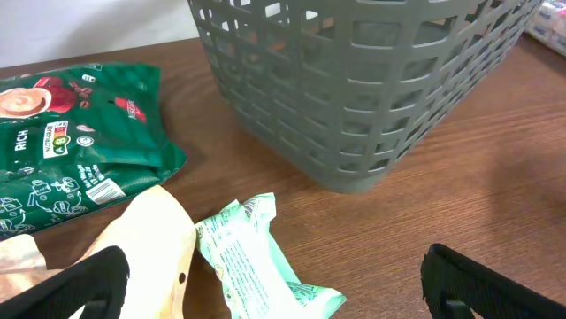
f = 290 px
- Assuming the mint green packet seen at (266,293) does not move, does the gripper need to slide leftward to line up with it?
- Yes
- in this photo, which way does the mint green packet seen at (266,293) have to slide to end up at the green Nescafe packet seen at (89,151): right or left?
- Left
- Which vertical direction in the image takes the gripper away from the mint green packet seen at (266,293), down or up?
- Up
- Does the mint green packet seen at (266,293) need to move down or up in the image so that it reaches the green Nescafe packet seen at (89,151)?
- Up
